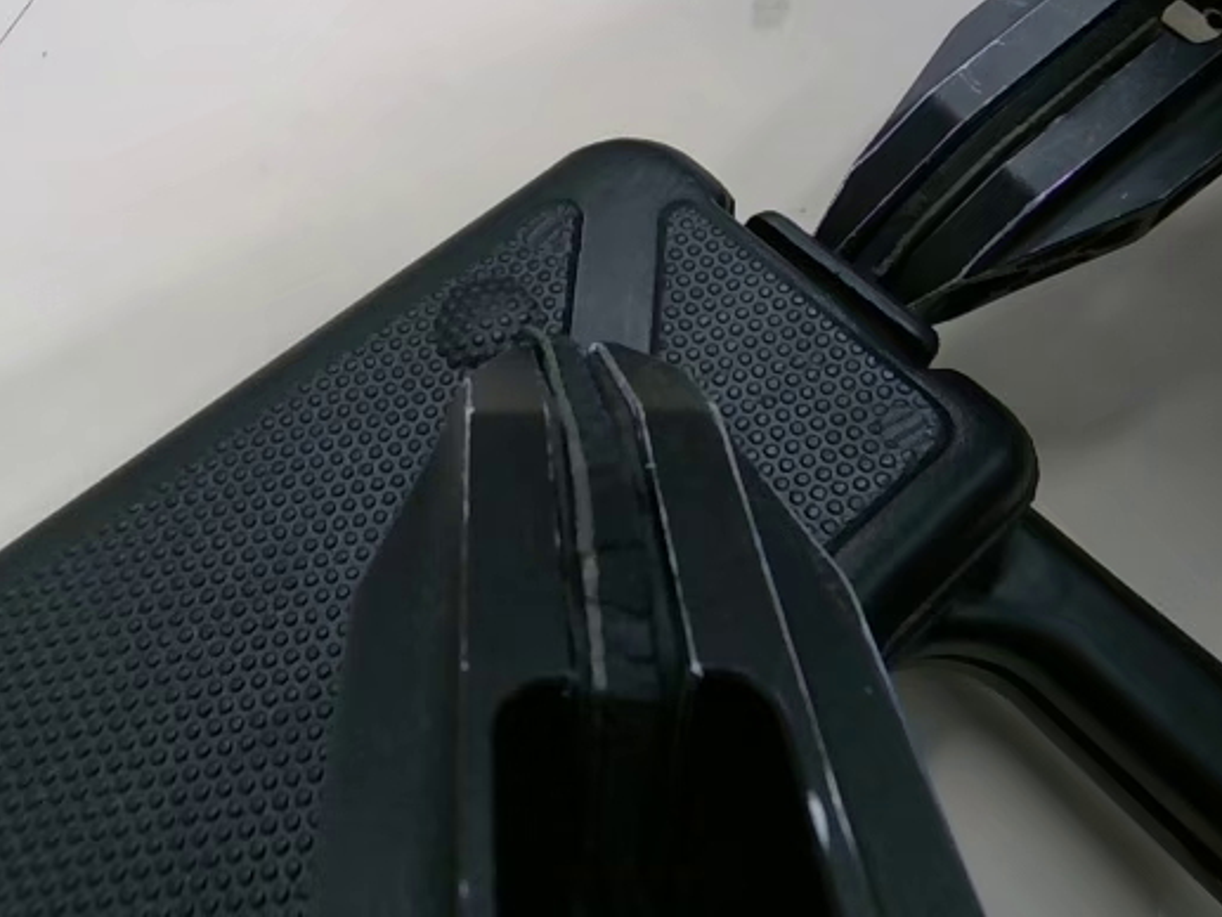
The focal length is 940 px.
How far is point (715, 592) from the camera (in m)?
0.059
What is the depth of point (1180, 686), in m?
0.095
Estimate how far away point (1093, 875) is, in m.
0.104
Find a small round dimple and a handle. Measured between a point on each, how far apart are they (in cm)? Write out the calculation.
Small round dimple: pixel (488, 315), depth ≈ 11.3 cm
Handle: pixel (1121, 646), depth ≈ 9.8 cm
Gap across the image ≈ 7.7 cm
Depth gap = 11.3 - 9.8 = 1.5 cm
Distance = sqrt(gap across the image^2 + depth gap^2) = sqrt(7.7^2 + 1.5^2) = 7.8 cm
